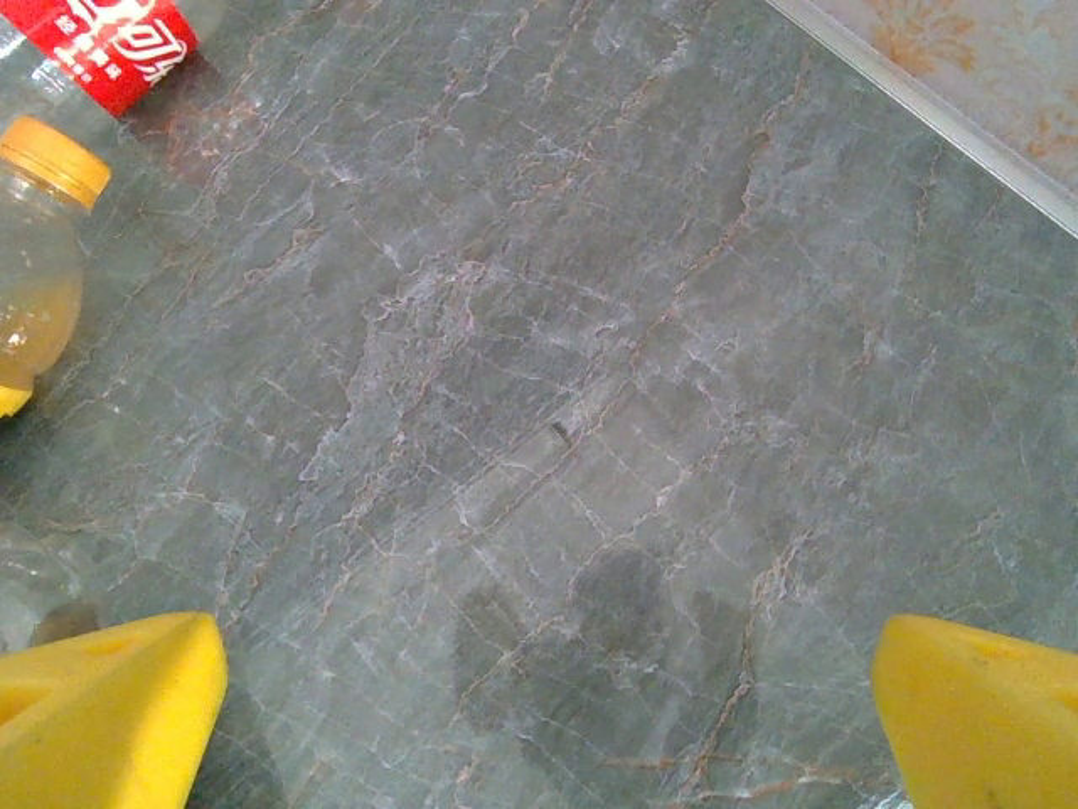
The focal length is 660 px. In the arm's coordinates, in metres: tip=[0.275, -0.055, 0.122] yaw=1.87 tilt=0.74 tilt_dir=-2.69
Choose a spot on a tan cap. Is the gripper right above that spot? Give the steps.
Tan cap: pixel (31, 144)
Where the gripper would land: (599, 615)
Error right in the image ≈ -0.179 m
Error up in the image ≈ 0.148 m
Image right, in the arm's axes = (cos(yaw), sin(yaw)) = (cos(1.87), sin(1.87)) = (-0.295, 0.956)
Image up, in the arm's axes = (-sin(yaw), cos(yaw)) = (-0.956, -0.295)
Move = error right * image right + error up * image up = -0.179 * (-0.295, 0.956) + 0.148 * (-0.956, -0.295) = (-0.089, -0.215) m
Goal = tip + move = (0.275, -0.055) + (-0.089, -0.215) = (0.186, -0.270) m
Distance to move = sqrt((-0.089)^2 + (-0.215)^2) = 0.233 m
Lined up (within 0.02 m)? 0.233 >= 0.02, so no
